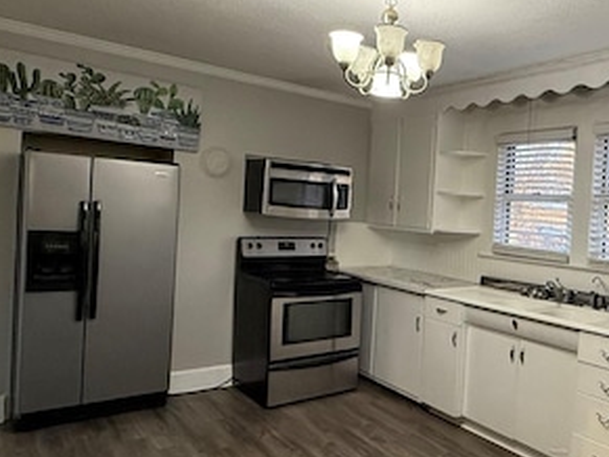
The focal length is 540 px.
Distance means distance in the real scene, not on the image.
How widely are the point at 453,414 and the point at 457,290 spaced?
873 mm

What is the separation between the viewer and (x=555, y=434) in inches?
112

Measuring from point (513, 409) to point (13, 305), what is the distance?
3189mm

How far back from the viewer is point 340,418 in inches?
152

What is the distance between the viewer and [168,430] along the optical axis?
376 cm

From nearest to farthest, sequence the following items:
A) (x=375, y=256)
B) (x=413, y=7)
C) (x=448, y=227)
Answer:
(x=413, y=7)
(x=448, y=227)
(x=375, y=256)

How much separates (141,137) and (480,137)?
2.56 m

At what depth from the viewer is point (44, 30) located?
4.00 metres

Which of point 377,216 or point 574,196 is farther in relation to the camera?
point 377,216

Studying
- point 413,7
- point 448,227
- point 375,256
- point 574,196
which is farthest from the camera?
point 375,256

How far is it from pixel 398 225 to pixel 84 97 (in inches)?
97.0

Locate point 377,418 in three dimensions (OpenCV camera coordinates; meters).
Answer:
(0.55, 1.35, 3.83)

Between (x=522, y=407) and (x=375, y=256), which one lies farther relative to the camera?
(x=375, y=256)

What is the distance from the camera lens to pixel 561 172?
3572 millimetres

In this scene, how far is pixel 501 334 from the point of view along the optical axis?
10.7 ft

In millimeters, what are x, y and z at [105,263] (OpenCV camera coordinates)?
(-1175, 225, 3902)

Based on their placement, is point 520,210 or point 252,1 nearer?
point 252,1

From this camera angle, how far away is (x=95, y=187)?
12.7 ft

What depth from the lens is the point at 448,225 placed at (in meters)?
4.36

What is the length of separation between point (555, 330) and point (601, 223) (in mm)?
908

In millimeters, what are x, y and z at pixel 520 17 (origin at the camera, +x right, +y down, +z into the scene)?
(1128, -1098, 2644)

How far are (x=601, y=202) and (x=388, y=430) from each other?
2.10 m

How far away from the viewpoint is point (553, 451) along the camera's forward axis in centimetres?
285
